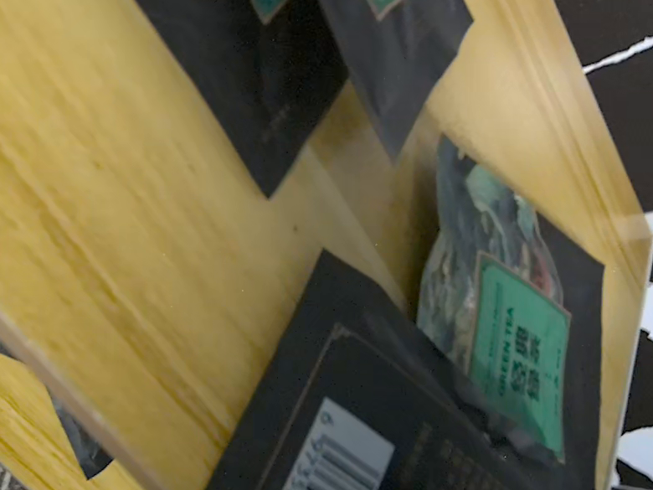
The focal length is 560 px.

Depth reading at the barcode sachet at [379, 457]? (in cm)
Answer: 9.9 cm
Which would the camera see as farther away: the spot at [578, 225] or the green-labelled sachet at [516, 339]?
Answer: The spot at [578, 225]
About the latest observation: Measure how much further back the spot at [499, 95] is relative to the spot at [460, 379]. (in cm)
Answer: 4.9 cm
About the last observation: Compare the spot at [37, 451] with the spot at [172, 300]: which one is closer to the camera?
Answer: The spot at [172, 300]
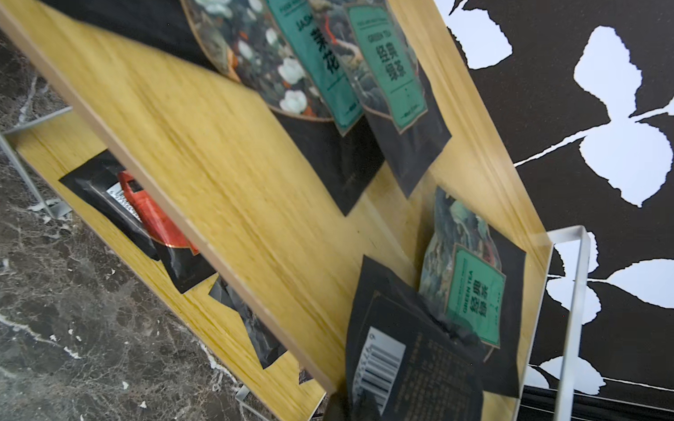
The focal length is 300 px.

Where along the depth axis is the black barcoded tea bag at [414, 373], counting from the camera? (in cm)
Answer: 10.1 cm
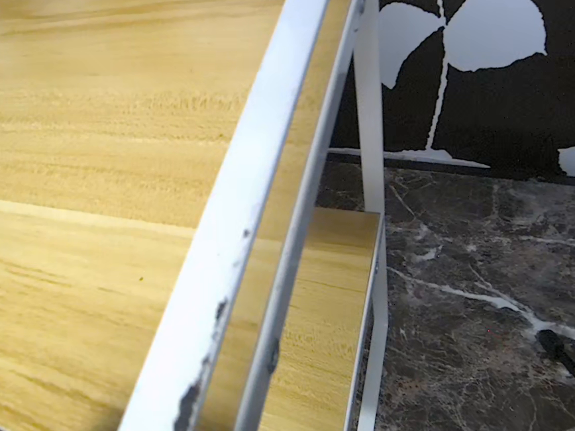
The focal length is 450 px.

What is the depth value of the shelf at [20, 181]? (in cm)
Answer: 13.9 cm
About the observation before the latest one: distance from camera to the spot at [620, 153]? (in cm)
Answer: 35.1 cm
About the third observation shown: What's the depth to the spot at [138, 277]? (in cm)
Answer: 11.1 cm
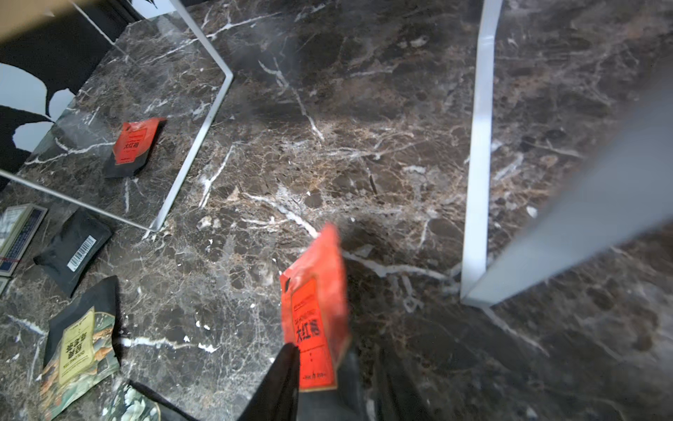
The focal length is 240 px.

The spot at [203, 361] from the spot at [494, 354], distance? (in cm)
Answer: 18.8 cm
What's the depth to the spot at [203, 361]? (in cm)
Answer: 17.2 cm
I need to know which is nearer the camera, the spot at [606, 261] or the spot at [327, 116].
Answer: The spot at [606, 261]
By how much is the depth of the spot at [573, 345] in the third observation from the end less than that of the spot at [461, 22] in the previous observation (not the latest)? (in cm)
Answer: 28.0 cm
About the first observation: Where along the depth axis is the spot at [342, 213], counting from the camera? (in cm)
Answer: 11.3 cm
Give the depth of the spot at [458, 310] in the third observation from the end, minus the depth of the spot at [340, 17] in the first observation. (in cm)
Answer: 3.0 cm
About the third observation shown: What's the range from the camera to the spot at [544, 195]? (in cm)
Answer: 50.8 cm
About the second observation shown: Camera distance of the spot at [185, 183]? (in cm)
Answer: 8.3 cm
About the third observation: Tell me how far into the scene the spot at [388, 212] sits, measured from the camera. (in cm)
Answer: 51.8 cm
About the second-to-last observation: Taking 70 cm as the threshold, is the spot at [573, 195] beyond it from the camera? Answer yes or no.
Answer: No
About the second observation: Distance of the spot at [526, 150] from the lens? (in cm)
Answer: 41.3 cm
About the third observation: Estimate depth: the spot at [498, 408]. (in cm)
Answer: 40.9 cm
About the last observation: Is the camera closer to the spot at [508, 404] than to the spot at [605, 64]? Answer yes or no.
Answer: Yes
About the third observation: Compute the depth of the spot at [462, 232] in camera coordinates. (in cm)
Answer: 49.6 cm
